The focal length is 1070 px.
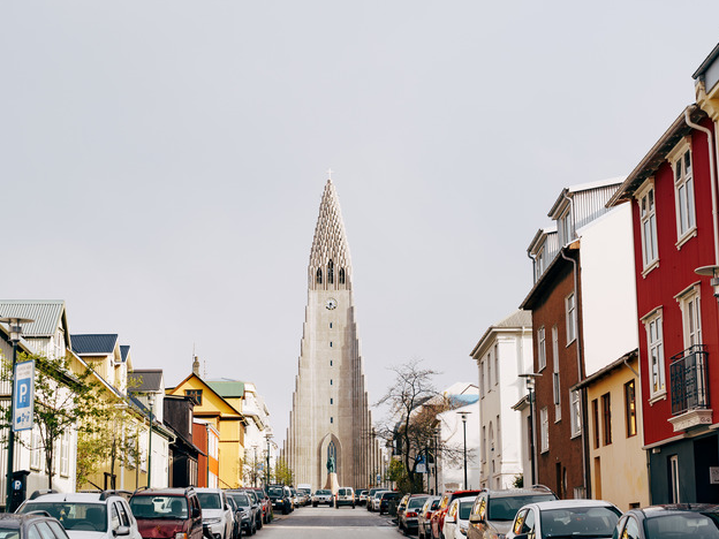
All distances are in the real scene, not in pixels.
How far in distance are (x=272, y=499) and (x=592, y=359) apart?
4514cm

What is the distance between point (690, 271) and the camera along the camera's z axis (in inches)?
850

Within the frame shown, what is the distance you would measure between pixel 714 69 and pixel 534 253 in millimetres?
24789

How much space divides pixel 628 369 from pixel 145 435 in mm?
32282

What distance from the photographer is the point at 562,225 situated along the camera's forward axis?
1495 inches

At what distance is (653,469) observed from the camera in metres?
25.3

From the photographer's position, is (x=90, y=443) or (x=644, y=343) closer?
(x=644, y=343)

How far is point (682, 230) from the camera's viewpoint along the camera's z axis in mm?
22116

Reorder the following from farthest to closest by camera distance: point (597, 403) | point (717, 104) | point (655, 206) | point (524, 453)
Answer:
point (524, 453) → point (597, 403) → point (655, 206) → point (717, 104)

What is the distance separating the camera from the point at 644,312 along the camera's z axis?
1000 inches

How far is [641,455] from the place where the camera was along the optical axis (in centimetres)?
2619

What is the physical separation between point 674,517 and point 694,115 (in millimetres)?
10780

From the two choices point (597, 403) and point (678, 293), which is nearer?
point (678, 293)

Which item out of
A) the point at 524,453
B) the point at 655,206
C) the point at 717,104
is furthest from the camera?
the point at 524,453

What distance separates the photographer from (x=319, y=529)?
46.1m

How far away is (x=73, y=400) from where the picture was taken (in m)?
29.8

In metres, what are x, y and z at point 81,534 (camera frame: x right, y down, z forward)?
(-3.96, 3.78, 15.07)

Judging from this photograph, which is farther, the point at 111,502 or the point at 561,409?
the point at 561,409

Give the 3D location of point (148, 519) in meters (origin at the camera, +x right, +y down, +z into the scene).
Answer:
(-4.46, 5.29, 22.38)

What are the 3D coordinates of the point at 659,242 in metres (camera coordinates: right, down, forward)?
(6.67, -0.60, 23.90)

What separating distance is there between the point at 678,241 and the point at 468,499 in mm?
8709

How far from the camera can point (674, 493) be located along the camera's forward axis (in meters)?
24.1

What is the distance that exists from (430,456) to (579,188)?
4172 cm
